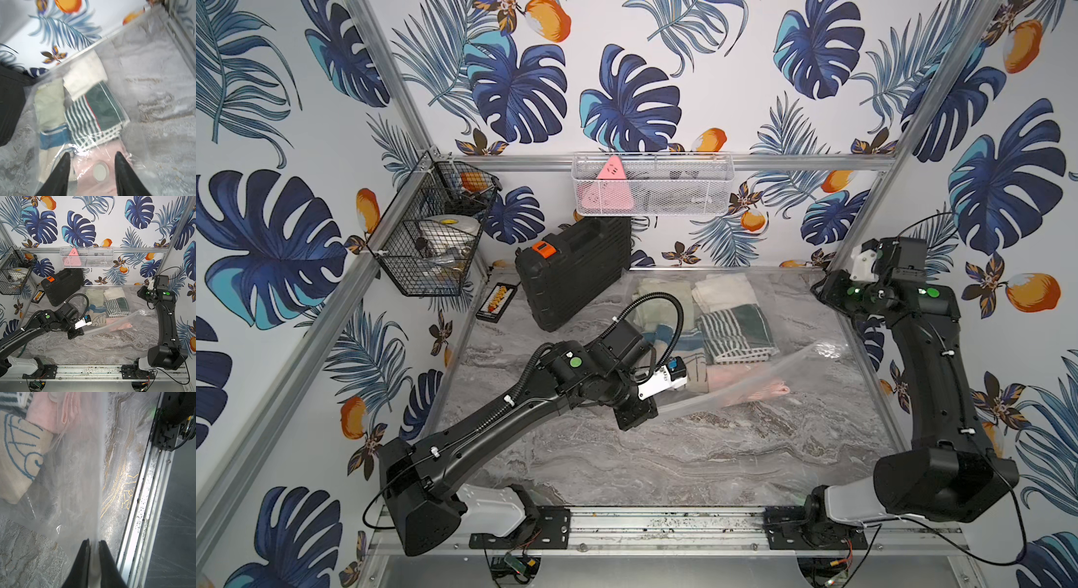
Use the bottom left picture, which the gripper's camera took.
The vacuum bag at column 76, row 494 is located 21 cm from the end effector's fingertips.
